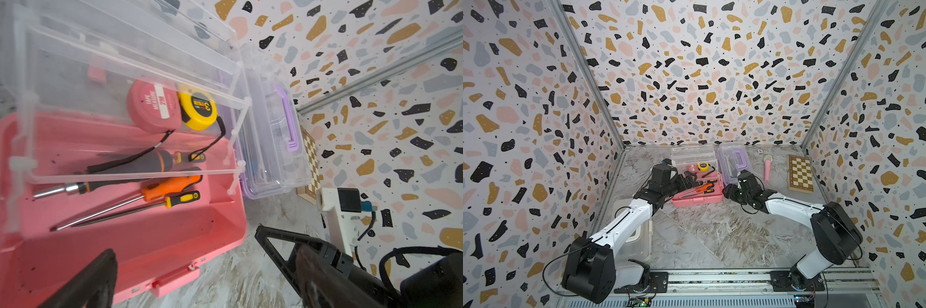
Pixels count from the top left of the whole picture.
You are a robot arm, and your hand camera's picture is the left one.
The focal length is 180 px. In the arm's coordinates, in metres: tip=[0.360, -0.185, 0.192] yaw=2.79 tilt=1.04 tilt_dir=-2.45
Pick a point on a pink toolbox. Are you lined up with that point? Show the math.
Pink toolbox: pixel (148, 251)
Going straight down, the gripper lands at: (113, 242)
Offset right in the image ≈ 0.046 m
Offset up in the image ≈ -0.013 m
Image right, in the arm's axes = (cos(yaw), sin(yaw)) = (cos(2.79), sin(2.79)) = (-0.939, 0.344)
Image up, in the arm's axes = (-sin(yaw), cos(yaw)) = (-0.344, -0.939)
Move = offset right × image right + offset up × image up = 0.046 × (-0.939, 0.344) + (-0.013) × (-0.344, -0.939) = (-0.039, 0.028) m
Goal = tip + move = (0.360, -0.185) + (-0.039, 0.028) = (0.321, -0.157) m
Length of the move = √((-0.039)² + 0.028²) = 0.048 m
Lined up (within 0.02 m)? 0.048 ≥ 0.02, so no
